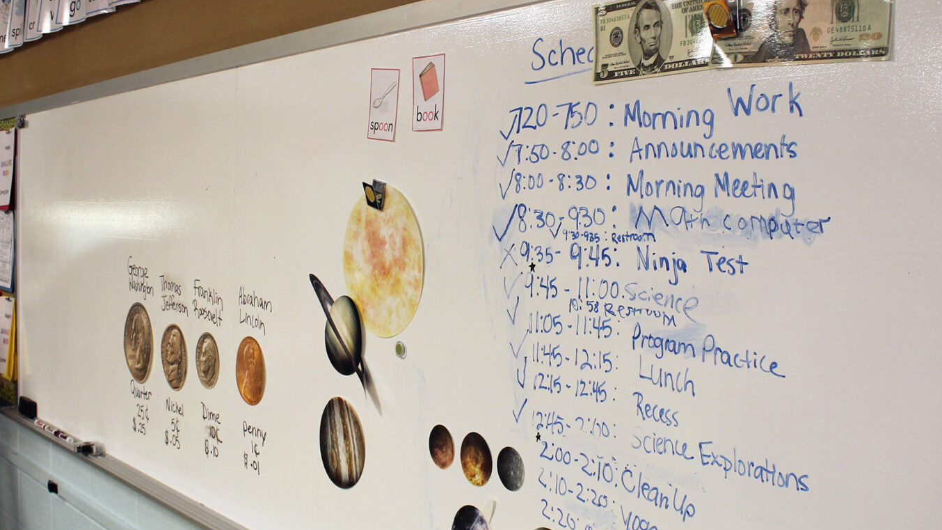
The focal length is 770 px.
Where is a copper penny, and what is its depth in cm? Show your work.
Pixel: (250, 370)
Endpoints: (248, 337), (252, 405)
Size in pixels = sqrt((252 - 248)**2 + (405 - 337)**2) = 68 px
True size ~ 15.7 cm
Distance = focal length * true size / size in pixels = 770 * 15.7 / 68 = 177.8 cm
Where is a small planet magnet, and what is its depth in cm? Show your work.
Pixel: (341, 330)
Endpoints: (313, 274), (360, 380)
Size in pixels = sqrt((360 - 313)**2 + (380 - 274)**2) = 116 px
True size ~ 23.6 cm
Distance = focal length * true size / size in pixels = 770 * 23.6 / 116 = 156.7 cm
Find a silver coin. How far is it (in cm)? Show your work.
Pixel: (138, 342)
Endpoints: (137, 303), (140, 382)
Size in pixels = sqrt((140 - 137)**2 + (382 - 303)**2) = 79 px
True size ~ 21.8 cm
Distance = focal length * true size / size in pixels = 770 * 21.8 / 79 = 212.5 cm
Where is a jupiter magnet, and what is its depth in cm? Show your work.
Pixel: (342, 443)
Endpoints: (338, 398), (346, 487)
Size in pixels = sqrt((346 - 338)**2 + (487 - 398)**2) = 89 px
True size ~ 18.4 cm
Distance = focal length * true size / size in pixels = 770 * 18.4 / 89 = 159.2 cm
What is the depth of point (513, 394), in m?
1.305
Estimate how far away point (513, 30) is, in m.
1.307
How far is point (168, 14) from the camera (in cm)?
209.5
